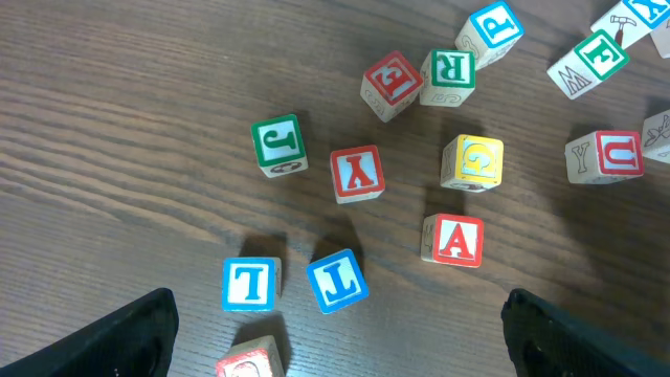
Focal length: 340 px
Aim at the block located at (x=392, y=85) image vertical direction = up
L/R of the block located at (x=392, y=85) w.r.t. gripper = right
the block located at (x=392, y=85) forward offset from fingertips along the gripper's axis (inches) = 6
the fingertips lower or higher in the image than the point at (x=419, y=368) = higher
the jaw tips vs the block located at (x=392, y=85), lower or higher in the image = lower
